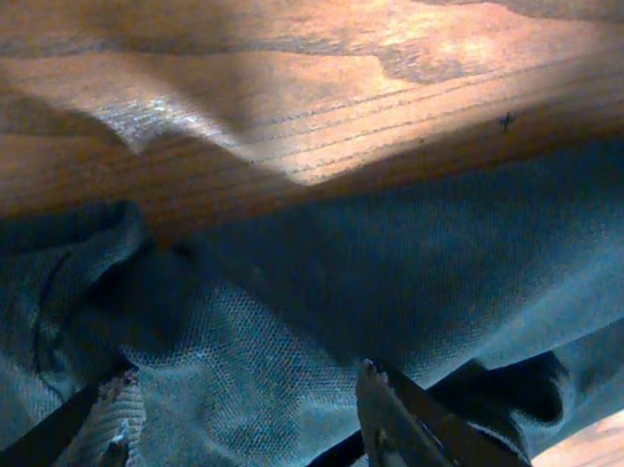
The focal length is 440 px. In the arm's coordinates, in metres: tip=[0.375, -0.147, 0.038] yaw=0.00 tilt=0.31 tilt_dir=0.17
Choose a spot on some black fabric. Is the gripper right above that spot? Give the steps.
Black fabric: pixel (484, 278)
Going straight down, the gripper lands at: (239, 361)
Offset right in the picture ≈ 0.075 m
Offset up in the picture ≈ 0.006 m
Picture right, in the arm's axes = (cos(yaw), sin(yaw)) = (cos(0.00), sin(0.00)) = (1.000, 0.000)
Picture up, in the arm's axes = (-sin(yaw), cos(yaw)) = (0.000, 1.000)
Move = offset right · picture right + offset up · picture up = 0.075 · (1.000, 0.000) + 0.006 · (0.000, 1.000) = (0.075, 0.006) m
New position = tip + move = (0.375, -0.147) + (0.075, 0.006) = (0.450, -0.141) m
Distance to move = √(0.075² + 0.006²) = 0.075 m
Lined up (within 0.02 m)? 0.075 ≥ 0.02, so no
